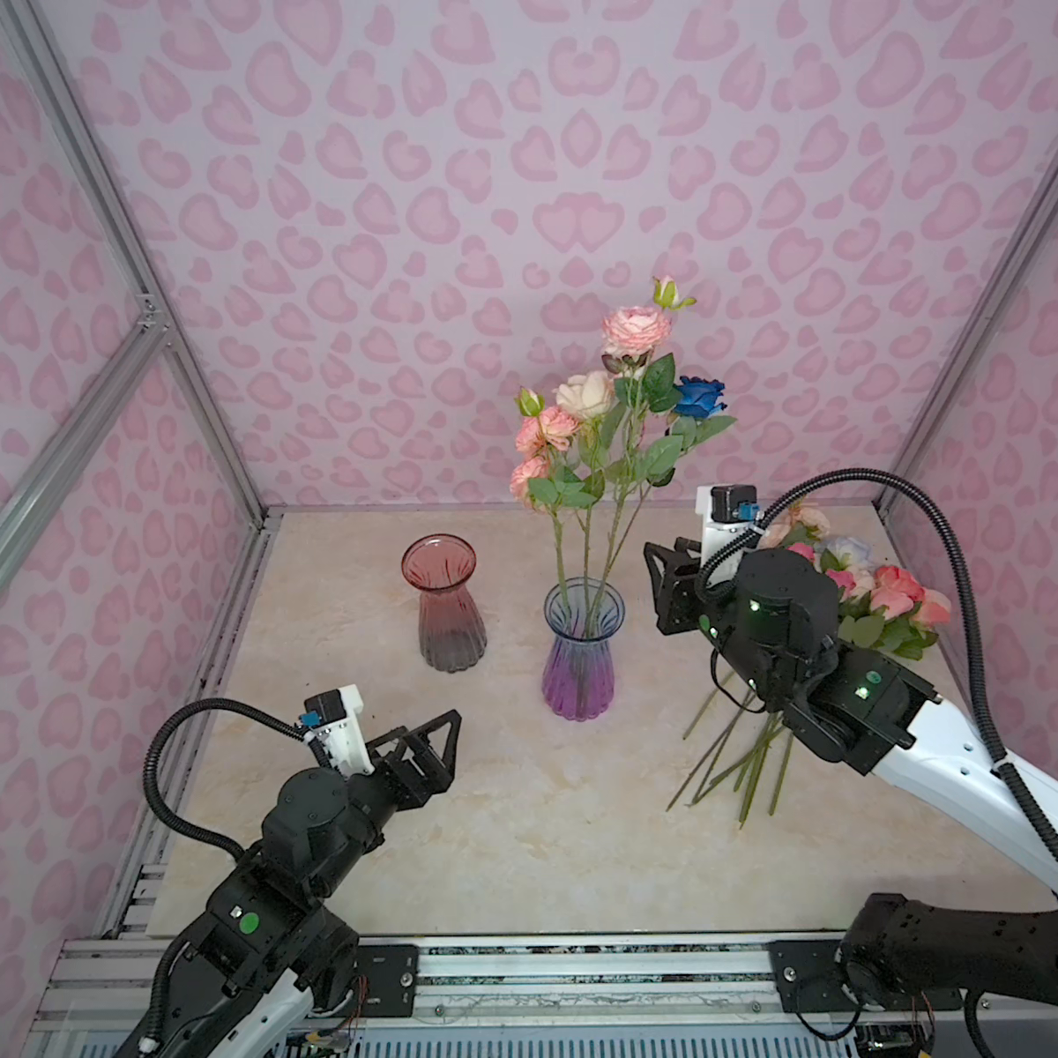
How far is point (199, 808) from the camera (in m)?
0.896
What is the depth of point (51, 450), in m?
0.751
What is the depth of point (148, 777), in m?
0.520
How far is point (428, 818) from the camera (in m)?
0.874
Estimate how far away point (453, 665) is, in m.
0.989
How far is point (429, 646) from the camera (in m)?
0.964
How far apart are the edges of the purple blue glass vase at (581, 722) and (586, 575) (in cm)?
23.7
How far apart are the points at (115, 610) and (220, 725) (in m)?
0.217
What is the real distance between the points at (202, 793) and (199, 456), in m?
0.541
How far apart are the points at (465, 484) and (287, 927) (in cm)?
82.4
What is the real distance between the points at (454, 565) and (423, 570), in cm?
4.4
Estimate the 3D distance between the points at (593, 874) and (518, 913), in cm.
10.3
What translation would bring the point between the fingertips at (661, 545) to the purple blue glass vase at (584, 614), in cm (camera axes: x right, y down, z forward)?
-6.8, 8.7, 17.7
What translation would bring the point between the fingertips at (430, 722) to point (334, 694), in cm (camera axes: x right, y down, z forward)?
-8.3, -4.8, -8.4
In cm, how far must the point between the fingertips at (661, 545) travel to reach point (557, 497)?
13.9
